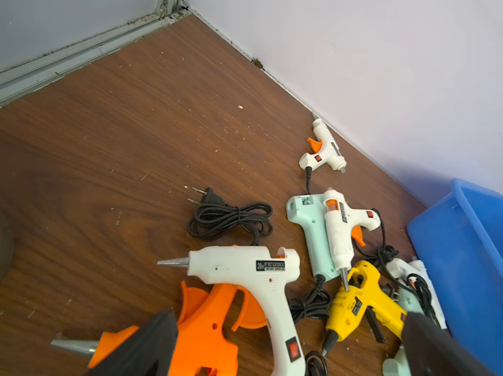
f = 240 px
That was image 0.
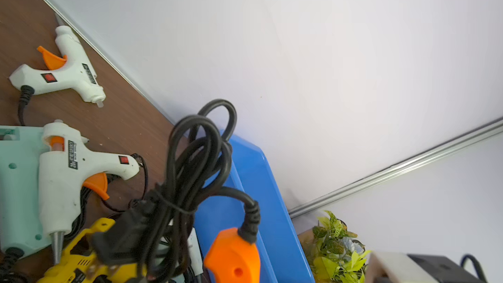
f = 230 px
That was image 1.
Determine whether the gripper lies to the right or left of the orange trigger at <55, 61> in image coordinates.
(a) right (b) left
a
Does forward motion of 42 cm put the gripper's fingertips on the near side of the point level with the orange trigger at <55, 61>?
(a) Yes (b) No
b
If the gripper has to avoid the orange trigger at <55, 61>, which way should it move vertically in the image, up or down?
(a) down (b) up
a
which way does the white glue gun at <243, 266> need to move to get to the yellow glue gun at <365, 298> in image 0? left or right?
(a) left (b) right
b
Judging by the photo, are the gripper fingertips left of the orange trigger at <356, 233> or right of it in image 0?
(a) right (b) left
b
